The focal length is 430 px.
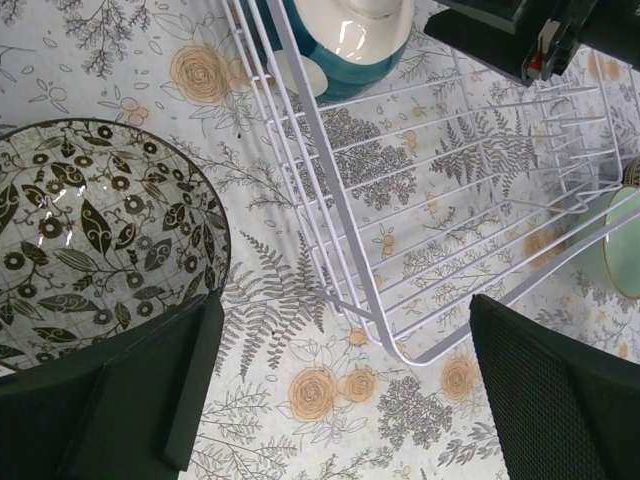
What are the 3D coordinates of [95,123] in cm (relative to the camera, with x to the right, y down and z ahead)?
(-10.1, -5.3, 20.1)

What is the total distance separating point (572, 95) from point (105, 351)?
563mm

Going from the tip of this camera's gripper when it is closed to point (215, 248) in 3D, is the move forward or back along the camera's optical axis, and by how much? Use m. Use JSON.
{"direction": "forward", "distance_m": 0.074}

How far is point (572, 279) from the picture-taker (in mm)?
473

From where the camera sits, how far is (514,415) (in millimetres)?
105

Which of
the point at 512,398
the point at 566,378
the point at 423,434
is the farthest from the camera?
the point at 423,434

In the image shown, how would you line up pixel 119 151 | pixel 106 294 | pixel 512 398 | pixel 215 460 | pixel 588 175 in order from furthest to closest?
pixel 588 175 > pixel 215 460 > pixel 106 294 > pixel 119 151 > pixel 512 398

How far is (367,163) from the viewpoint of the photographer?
1.151 feet

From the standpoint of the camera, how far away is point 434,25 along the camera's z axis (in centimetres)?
30.2

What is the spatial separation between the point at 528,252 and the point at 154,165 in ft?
1.237

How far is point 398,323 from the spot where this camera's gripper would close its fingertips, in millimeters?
223

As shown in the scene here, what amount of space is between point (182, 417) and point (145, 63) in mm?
238

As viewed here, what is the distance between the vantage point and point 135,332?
0.352ft

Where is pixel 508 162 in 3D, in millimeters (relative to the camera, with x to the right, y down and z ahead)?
(196, -80, 432)

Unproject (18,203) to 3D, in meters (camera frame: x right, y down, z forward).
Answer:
(-0.144, -0.017, 0.215)

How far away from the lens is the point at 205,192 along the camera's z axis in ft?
0.715

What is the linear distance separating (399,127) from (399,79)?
4.3cm

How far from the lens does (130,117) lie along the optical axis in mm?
273

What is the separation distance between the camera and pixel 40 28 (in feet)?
0.834

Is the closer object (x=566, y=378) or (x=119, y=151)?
(x=566, y=378)

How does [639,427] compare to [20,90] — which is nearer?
[639,427]

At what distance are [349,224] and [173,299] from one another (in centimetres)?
10.6

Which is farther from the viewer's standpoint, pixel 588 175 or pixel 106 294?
pixel 588 175

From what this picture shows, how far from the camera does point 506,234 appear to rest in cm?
42.4

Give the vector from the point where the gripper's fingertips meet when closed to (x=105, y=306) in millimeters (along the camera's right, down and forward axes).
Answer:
(-122, 15, 86)

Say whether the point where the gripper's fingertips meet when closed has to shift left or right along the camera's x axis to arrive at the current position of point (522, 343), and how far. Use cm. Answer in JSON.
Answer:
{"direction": "right", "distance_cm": 4.1}

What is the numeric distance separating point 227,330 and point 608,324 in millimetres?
470
